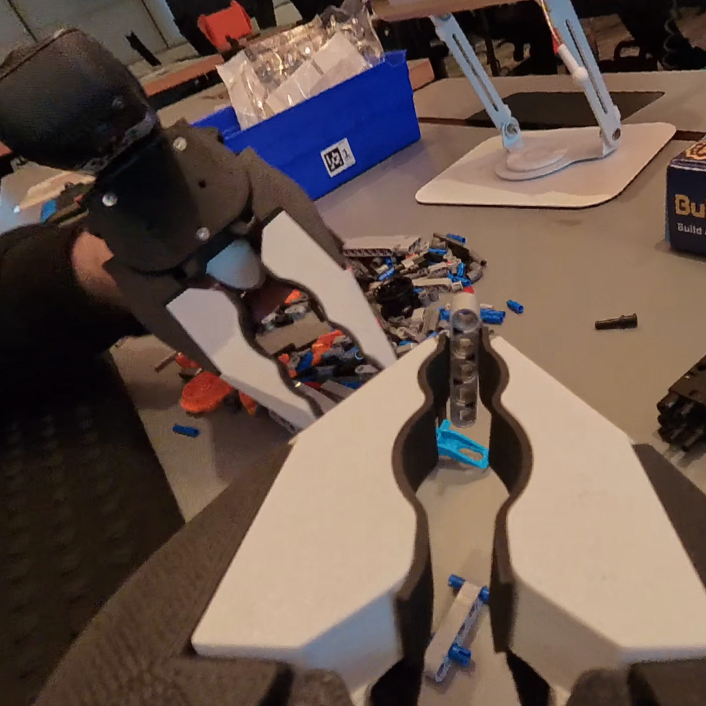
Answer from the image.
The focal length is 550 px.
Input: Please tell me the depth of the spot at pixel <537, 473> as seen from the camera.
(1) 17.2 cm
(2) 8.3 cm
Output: (2)
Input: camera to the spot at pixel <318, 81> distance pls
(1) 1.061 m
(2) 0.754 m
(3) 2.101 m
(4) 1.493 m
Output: (2)
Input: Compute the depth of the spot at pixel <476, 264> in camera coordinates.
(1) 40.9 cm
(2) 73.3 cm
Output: (1)
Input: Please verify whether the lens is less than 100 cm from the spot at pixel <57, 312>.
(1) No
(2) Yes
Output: (2)
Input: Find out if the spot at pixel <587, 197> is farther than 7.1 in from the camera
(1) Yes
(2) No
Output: (1)
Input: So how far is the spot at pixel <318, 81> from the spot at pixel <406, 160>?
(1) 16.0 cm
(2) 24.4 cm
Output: (1)
